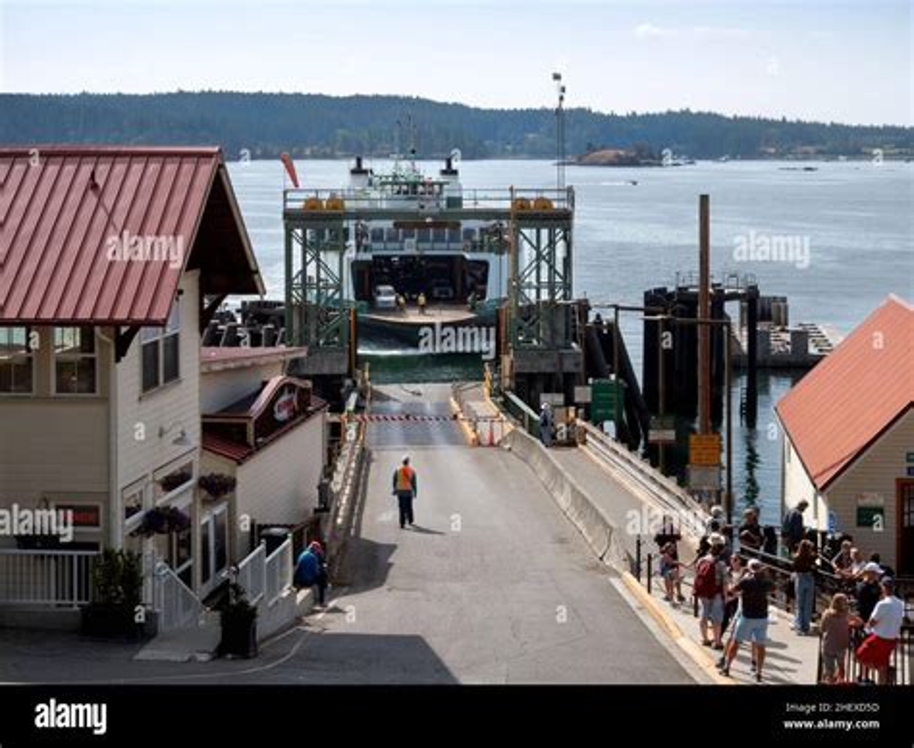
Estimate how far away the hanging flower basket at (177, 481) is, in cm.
1790.6
